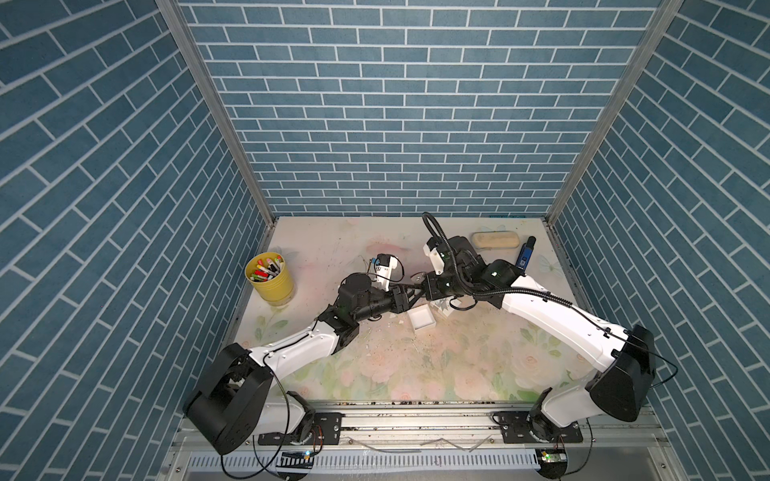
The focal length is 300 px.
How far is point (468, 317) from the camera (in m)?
0.962
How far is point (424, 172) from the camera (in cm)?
110.1
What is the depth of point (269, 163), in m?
1.066
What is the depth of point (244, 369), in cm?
46.7
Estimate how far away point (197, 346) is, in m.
0.824
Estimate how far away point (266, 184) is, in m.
1.131
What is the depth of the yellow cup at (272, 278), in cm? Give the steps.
True size ≈ 19.3 cm
Edge pixels: (253, 253), (291, 302)
Size in pixels = sqrt((291 - 253)^2 + (302 - 253)^2) = 62 px
Distance from the camera = focal length * true size / size in pixels = 300 * 19.3 / 62 = 93.4 cm
